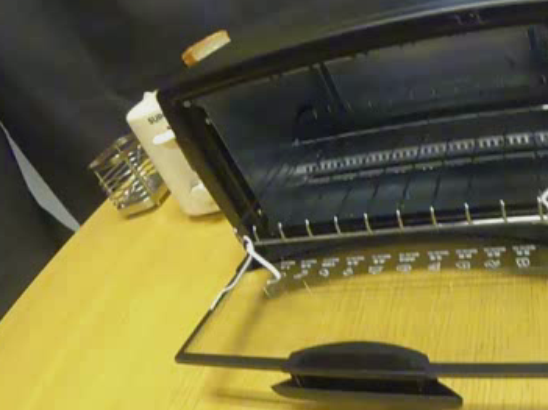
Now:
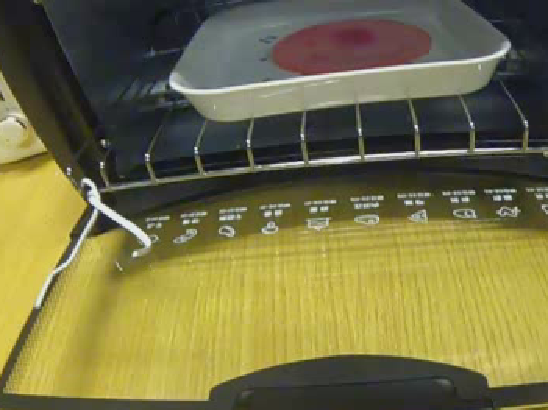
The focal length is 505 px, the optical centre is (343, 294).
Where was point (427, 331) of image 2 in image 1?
[438, 340]
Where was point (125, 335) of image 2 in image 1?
[264, 332]
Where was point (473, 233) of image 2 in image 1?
[494, 278]
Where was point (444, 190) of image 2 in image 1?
[484, 248]
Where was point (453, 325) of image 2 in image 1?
[455, 337]
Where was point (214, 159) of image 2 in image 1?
[322, 227]
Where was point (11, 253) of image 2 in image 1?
[200, 280]
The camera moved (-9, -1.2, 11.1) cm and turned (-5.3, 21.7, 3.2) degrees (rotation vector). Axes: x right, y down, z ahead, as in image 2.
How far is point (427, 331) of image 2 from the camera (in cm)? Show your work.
Same point in image 1: (438, 340)
Lens distortion: too large to triangulate
Estimated depth ≈ 19.1 cm
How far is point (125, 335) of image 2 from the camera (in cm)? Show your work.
Same point in image 1: (264, 332)
Lens distortion: too large to triangulate
Estimated depth ≈ 19.3 cm
